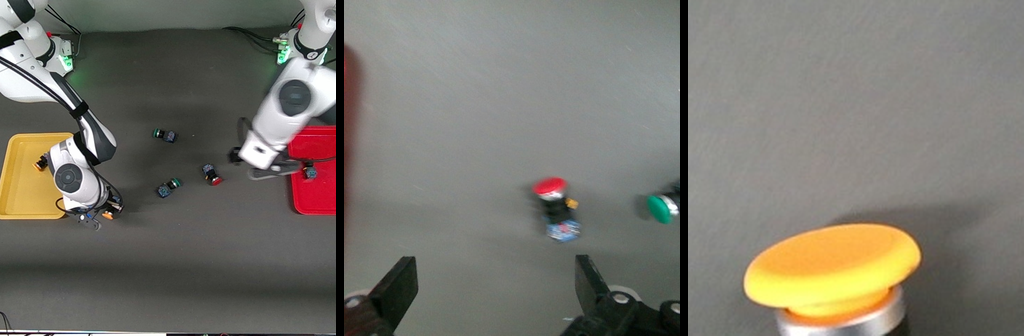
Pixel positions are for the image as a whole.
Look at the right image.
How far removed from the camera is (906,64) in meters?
0.155

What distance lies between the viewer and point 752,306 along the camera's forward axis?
0.554 ft

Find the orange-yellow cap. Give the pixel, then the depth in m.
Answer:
(834, 268), 0.129 m

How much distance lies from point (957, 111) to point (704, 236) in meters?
0.074

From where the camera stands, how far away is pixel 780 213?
0.164 metres

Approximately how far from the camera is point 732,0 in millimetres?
157

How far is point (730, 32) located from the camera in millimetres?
158

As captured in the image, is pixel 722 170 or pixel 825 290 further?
pixel 722 170

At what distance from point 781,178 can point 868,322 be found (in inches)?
2.04

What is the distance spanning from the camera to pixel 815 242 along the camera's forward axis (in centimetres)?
14.8

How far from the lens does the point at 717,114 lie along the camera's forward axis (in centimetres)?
16.1

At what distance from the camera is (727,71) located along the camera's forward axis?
15.9 centimetres

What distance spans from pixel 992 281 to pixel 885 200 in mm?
36

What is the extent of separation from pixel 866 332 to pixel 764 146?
59 millimetres

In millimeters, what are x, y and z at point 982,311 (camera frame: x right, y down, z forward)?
(34, 39, 163)

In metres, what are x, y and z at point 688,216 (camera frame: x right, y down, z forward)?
(-0.044, 0.013, 0.166)

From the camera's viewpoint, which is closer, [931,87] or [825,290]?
[825,290]
